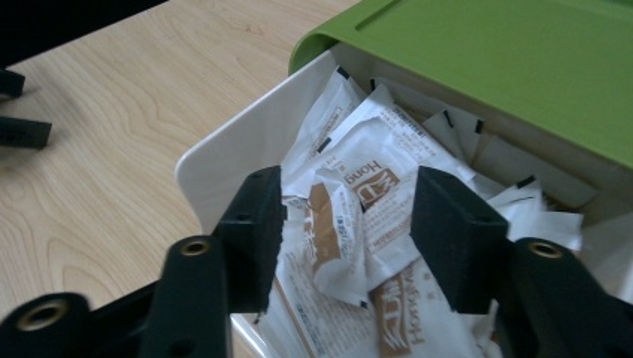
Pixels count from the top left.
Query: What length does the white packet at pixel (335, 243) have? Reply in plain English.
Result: Based on the photo, the length of the white packet at pixel (335, 243) is estimated at 5.4 centimeters.
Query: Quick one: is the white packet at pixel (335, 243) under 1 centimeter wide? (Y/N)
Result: N
